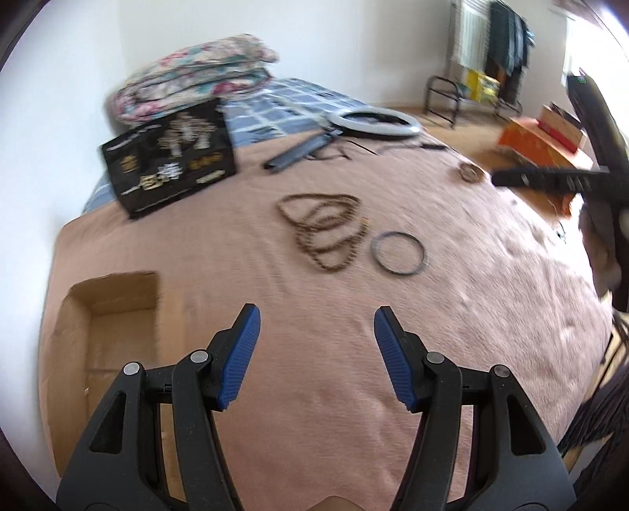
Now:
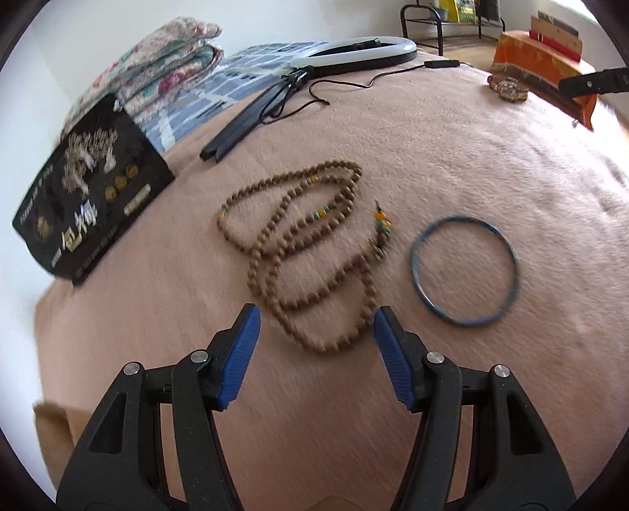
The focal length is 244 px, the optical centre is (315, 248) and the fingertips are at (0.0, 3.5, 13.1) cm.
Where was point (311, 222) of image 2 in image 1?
[330, 218]
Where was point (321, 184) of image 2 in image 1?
[338, 203]
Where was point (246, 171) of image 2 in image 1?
[294, 185]
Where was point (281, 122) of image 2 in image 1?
[318, 162]
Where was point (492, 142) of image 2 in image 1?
[438, 203]
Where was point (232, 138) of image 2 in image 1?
[286, 162]
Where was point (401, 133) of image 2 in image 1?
[386, 188]
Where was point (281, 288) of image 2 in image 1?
[312, 243]
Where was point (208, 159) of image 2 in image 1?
[267, 169]
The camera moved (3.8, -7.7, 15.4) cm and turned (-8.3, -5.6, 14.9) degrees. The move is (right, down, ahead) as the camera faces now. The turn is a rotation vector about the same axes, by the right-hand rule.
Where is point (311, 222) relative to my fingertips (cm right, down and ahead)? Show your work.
In image 1: (330, 218)
Lens distortion: small
Corrected for the turn = (330, 218) rotated by (8.3, 5.6, -14.9) degrees = (341, 175)
Parallax in y = 175 - 222 = -47 px
Pixels from centre = 175 - 248 = -73 px
Depth = (focal length * move down - pixels from centre * move ahead) / parallax = (244 * (-7.7) - (-73) * 15.4) / (-47) = (-1878.8 - (-1124.2)) / (-47) = -754.6 / (-47) = 16.1 cm
Right of the camera = (x - centre x) * depth / focal length = (311 - 315) * 16.1 / 244 = -0.3 cm
Down from the camera = (y - centre y) * depth / focal length = (222 - 248) * 16.1 / 244 = -1.7 cm
Offset = (right, down, depth) - fingertips = (-0.3, -1.7, 16.1) - (0.0, 3.5, 13.1) = (-0.3, -5.2, 3.0) cm
Would the fingertips close on that exact spot? no
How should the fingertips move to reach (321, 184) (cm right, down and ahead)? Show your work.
In image 1: (338, 203)
Lens distortion: small
Corrected for the turn = (338, 203) rotated by (8.3, 5.6, -14.9) degrees = (346, 157)
Parallax in y = 157 - 184 = -27 px
Pixels from centre = 157 - 248 = -91 px
Depth = (focal length * move down - pixels from centre * move ahead) / parallax = (244 * (-7.7) - (-91) * 15.4) / (-27) = (-1878.8 - (-1401.4)) / (-27) = -477.4 / (-27) = 17.7 cm
Right of the camera = (x - centre x) * depth / focal length = (321 - 315) * 17.7 / 244 = 0.4 cm
Down from the camera = (y - centre y) * depth / focal length = (184 - 248) * 17.7 / 244 = -4.6 cm
Offset = (right, down, depth) - fingertips = (0.4, -4.6, 17.7) - (0.0, 3.5, 13.1) = (0.4, -8.1, 4.6) cm
Would the fingertips close on that exact spot? no
